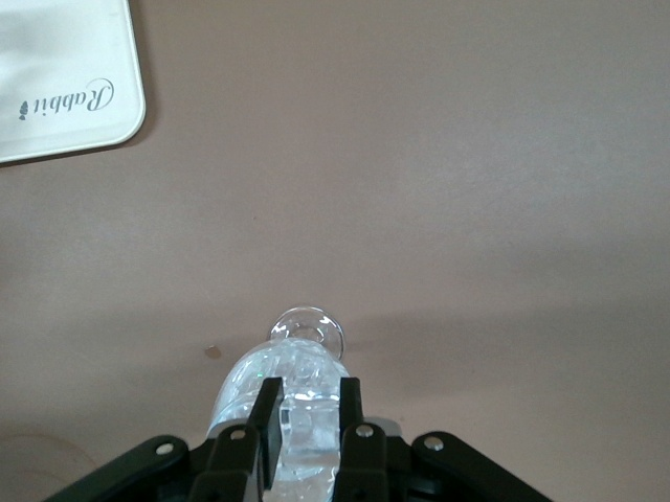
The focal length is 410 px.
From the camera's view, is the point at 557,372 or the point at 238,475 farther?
the point at 557,372

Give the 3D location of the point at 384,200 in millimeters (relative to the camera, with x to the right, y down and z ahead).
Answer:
(43, -48, 372)

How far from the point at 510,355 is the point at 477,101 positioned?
23.5 cm

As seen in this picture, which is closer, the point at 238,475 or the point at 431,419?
the point at 238,475

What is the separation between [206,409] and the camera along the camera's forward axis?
37.7 centimetres

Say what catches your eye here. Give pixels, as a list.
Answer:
- glass [293, 378]

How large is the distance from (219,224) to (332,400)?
0.247 metres

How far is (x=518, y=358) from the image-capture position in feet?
1.228

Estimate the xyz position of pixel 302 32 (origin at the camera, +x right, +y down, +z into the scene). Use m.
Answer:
(-0.032, -0.201, 0.368)

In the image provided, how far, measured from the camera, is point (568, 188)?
1.214ft

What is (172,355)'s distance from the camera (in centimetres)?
37.7

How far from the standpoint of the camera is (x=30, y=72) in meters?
0.369

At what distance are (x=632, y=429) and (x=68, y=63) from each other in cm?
62.4

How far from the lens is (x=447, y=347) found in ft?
1.229

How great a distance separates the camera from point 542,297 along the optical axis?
1.223ft

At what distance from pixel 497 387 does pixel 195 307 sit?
0.291 metres

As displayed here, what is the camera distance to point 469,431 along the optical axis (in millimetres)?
376
